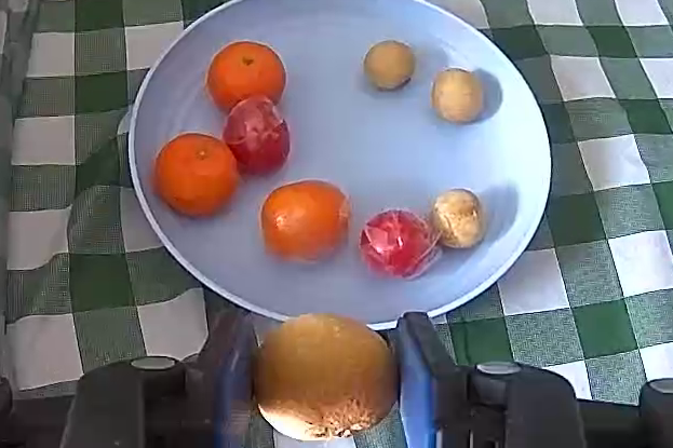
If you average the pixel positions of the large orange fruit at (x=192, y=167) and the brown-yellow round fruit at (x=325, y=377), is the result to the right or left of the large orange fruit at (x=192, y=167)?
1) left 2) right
2
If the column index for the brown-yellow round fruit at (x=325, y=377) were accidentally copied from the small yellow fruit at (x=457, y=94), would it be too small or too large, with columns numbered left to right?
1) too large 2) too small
1
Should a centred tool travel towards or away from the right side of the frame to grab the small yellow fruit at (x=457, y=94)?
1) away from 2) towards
2
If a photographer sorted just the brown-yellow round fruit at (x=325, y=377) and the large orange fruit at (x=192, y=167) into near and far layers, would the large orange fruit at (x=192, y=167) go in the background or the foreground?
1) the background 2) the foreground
1
